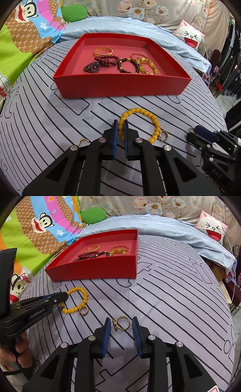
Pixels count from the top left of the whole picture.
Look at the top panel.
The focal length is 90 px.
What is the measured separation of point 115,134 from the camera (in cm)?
8.9

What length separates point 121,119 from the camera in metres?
0.131

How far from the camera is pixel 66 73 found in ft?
0.483

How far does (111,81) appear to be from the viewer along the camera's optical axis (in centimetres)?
12.3

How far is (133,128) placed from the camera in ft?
0.416

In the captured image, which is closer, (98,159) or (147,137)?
(98,159)

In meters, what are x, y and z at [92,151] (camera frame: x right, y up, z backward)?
(-0.022, -0.042, -0.061)

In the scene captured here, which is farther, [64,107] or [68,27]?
[68,27]

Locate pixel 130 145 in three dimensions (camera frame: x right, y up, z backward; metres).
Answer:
(0.009, -0.041, -0.074)

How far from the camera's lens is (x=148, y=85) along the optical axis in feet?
0.460

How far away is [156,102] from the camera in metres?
0.161

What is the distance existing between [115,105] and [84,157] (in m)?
0.096

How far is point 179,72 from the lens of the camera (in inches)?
6.85

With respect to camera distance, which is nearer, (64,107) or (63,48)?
(64,107)

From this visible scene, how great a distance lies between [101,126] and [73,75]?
0.256 ft

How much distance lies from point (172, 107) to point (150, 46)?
0.241 metres

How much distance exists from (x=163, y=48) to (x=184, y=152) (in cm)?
45.6
